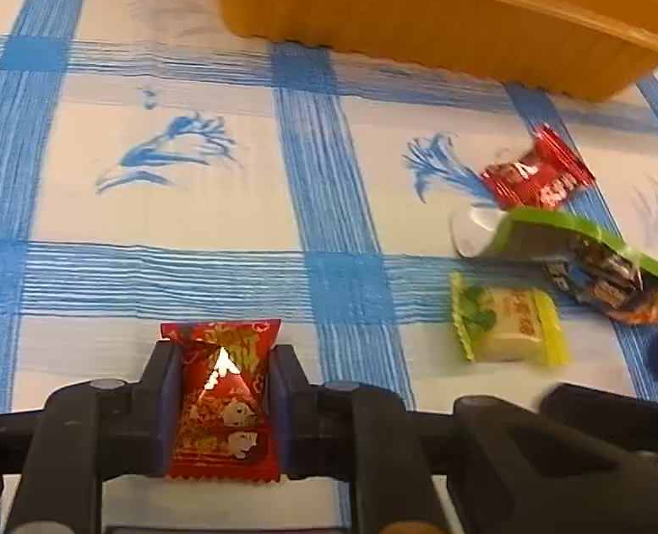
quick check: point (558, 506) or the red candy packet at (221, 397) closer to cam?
point (558, 506)
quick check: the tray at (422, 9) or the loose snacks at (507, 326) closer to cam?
the loose snacks
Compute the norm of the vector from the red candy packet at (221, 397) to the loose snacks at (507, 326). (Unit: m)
0.101 m
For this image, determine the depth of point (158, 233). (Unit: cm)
19.8 cm
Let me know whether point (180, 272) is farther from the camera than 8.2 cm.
yes
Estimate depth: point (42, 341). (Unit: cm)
16.5 cm
